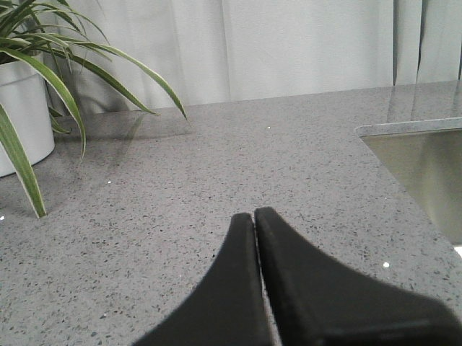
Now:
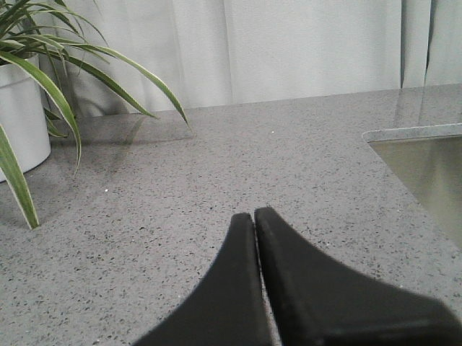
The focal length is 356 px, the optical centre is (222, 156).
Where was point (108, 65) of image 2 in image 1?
[110, 63]
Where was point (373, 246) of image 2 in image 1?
[362, 231]
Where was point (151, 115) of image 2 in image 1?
[151, 112]
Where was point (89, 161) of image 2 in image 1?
[92, 155]
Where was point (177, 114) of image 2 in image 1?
[177, 111]
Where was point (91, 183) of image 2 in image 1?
[94, 175]
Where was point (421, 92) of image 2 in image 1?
[413, 89]
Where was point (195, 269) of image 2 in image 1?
[195, 252]
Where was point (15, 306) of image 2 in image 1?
[26, 286]
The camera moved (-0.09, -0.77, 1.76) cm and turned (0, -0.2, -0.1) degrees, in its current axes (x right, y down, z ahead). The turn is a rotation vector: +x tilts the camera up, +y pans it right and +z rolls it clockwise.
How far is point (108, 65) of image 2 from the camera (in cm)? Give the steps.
Same point in image 1: (110, 63)
Lens distortion: small
Corrected for the turn = (110, 63) rotated by (0, 0.2, 0.1) degrees = (112, 63)
Parallax in x = 112 − 108 = 4 px, too small to triangulate
Depth by eye ≈ 62.5 cm
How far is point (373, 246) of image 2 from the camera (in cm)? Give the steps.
Same point in image 1: (362, 231)
Lens distortion: small
Corrected for the turn = (362, 231) rotated by (0, 0.2, 0.1) degrees = (363, 231)
Parallax in y = 231 − 246 = -15 px
Pixels from centre = 231 − 156 = 75 px
Depth = (focal length × move down − pixels from centre × move ahead) ÷ parallax = (356 × (-0.77) − 75 × 1.76) ÷ (-15) = (-274.12 − 132) ÷ (-15) = -406.12 ÷ (-15) = 27.1 cm
